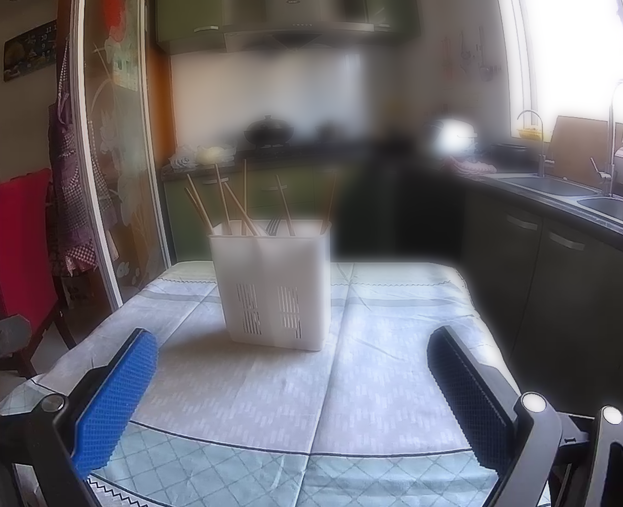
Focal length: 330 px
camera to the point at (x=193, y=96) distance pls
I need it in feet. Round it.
7 ft.
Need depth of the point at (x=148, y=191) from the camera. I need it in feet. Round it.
5 ft.
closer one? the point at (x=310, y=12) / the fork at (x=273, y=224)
The fork at (x=273, y=224).
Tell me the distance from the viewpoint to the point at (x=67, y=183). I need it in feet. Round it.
3 ft.
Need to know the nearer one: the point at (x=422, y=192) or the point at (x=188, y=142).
The point at (x=422, y=192).
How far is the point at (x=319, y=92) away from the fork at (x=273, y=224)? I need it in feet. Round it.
7 ft.
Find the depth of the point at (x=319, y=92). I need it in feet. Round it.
7 ft.
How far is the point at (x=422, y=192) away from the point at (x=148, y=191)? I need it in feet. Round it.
4 ft.
